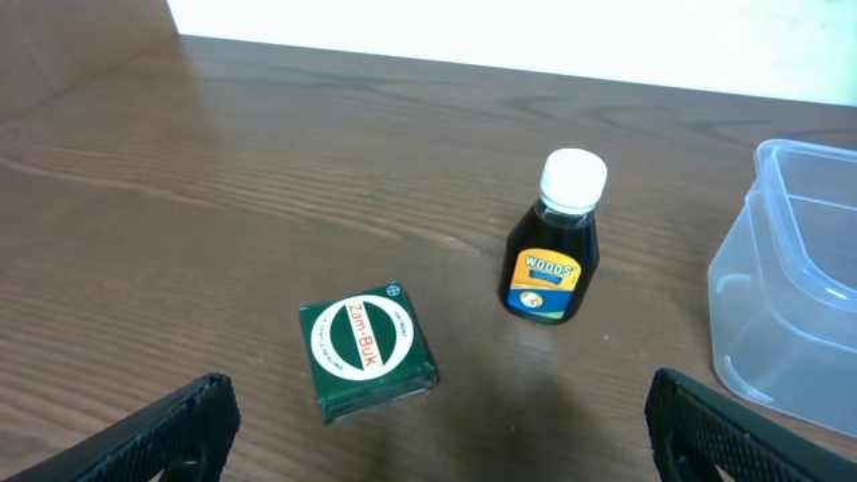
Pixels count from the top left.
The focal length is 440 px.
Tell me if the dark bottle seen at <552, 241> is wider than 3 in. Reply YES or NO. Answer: NO
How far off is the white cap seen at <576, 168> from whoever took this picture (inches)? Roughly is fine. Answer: 8 in
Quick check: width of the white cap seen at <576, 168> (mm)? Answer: 29 mm
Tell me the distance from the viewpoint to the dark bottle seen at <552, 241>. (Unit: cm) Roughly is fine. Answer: 24 cm
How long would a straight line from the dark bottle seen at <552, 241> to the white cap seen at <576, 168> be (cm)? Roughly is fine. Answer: 4 cm
